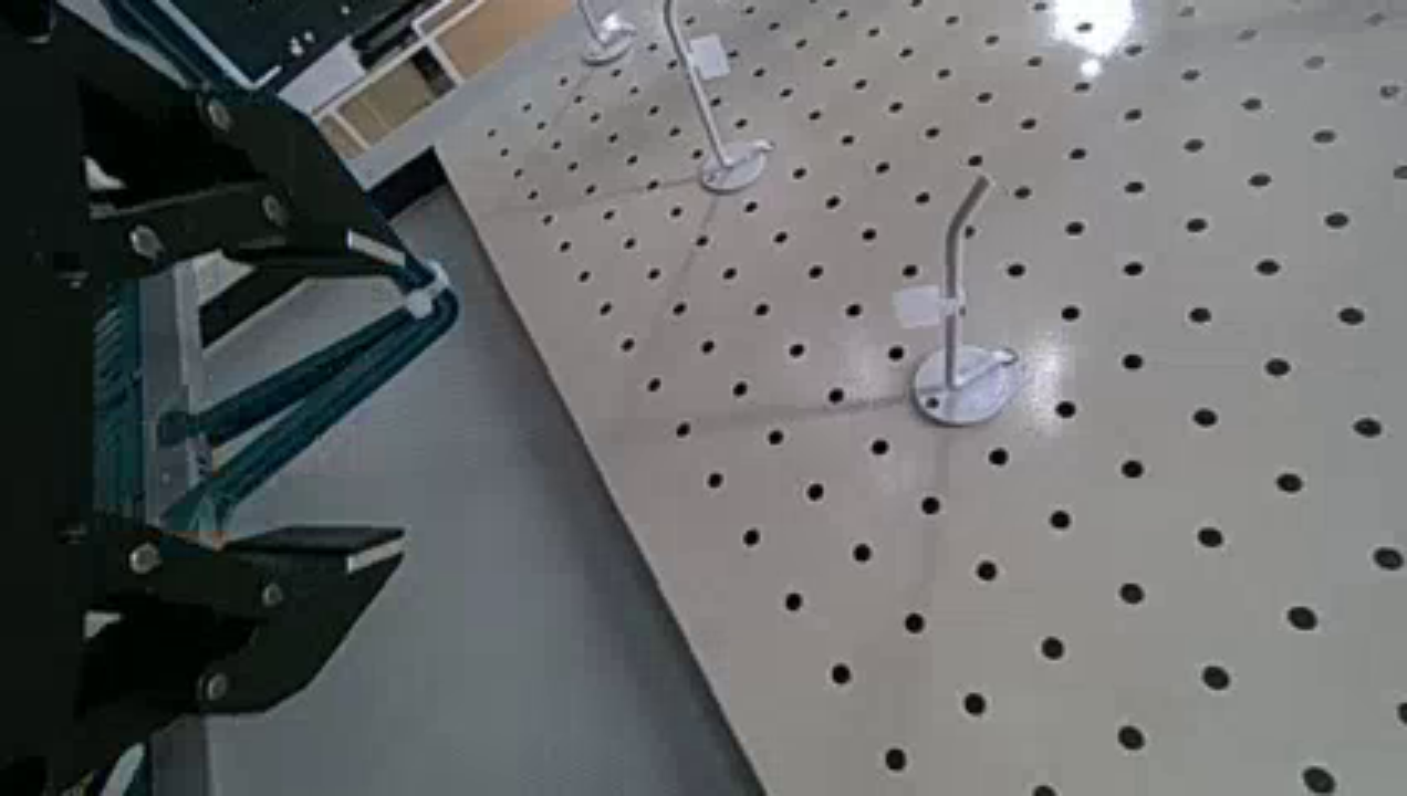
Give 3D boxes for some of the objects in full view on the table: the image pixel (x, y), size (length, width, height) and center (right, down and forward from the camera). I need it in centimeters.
metal peg hook: [960, 383]; [8.6, 3.3, 2.3]; [10.4, -3.3, 26.5] cm

